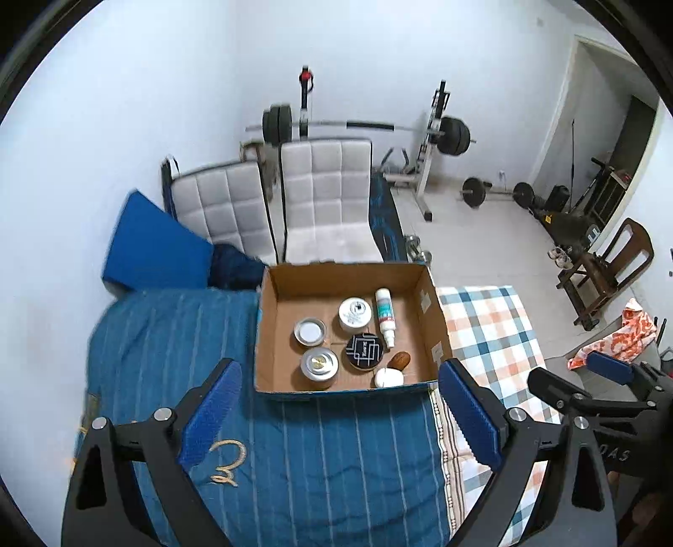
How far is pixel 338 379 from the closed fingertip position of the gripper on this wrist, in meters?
0.373

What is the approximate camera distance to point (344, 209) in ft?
3.555

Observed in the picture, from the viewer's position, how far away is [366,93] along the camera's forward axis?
54.76 inches

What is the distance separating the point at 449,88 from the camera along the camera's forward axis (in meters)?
1.328

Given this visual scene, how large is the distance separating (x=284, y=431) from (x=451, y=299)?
1.541 ft

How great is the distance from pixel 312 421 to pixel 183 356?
0.937 feet

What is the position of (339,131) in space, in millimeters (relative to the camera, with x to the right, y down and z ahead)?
(-2, -1087, 1598)

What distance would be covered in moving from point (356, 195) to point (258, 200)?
41.0 centimetres

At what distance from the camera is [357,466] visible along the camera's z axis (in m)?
0.367

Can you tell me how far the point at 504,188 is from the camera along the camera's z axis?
2.062 m

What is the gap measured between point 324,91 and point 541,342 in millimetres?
2115

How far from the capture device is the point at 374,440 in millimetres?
397

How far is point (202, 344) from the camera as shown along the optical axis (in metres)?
0.464

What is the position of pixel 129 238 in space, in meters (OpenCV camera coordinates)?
(-0.546, -0.120, 0.497)

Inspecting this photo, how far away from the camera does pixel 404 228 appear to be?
1.680 metres

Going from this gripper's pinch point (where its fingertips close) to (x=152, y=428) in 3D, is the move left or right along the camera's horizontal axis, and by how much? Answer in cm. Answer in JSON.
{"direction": "left", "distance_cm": 6.2}

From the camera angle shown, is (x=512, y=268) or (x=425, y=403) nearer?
(x=425, y=403)

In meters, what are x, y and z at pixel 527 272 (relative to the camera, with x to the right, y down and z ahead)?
(1.371, -0.095, 1.520)

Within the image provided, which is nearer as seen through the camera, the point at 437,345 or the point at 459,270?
the point at 437,345

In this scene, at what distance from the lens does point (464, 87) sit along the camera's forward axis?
130.1 centimetres

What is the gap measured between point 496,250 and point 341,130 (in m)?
1.416

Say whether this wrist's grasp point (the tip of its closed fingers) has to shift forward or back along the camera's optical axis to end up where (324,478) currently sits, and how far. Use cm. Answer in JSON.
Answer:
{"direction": "forward", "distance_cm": 22.0}

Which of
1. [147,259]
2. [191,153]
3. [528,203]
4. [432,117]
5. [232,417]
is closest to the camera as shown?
[232,417]

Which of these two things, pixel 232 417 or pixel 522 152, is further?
pixel 522 152

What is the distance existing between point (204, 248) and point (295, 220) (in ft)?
1.377

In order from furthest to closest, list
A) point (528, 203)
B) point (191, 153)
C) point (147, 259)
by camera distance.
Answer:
point (528, 203) → point (191, 153) → point (147, 259)

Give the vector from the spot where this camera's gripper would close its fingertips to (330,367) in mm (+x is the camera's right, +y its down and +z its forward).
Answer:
(-16, 111, 308)
